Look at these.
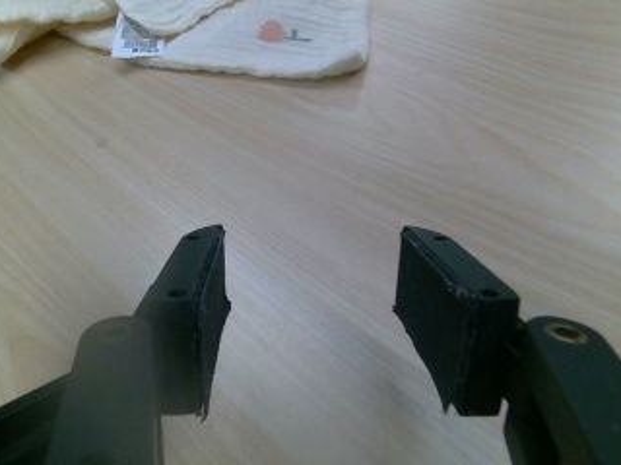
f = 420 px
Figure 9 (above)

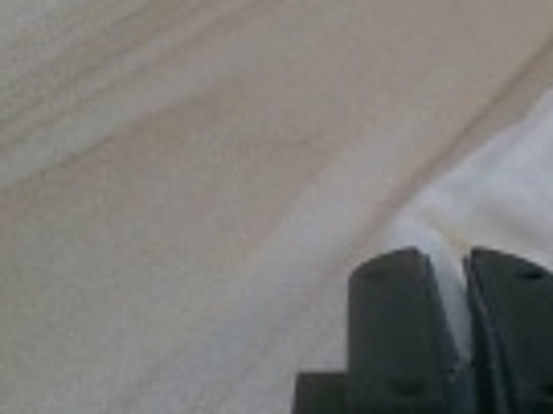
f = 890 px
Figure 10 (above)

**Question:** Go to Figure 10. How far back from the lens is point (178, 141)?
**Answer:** I'd say 133 millimetres.

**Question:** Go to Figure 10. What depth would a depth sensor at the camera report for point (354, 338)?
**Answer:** It's 83 millimetres away.

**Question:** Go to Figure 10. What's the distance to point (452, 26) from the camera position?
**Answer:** Estimated at 148 millimetres.

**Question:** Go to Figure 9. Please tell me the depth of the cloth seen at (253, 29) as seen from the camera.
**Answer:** Estimated at 246 millimetres.

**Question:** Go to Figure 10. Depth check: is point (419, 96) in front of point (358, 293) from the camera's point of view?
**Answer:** no

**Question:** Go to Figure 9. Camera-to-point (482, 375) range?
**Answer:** The camera is 72 millimetres from point (482, 375).

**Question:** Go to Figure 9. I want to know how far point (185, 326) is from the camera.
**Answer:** The camera is 66 millimetres from point (185, 326).

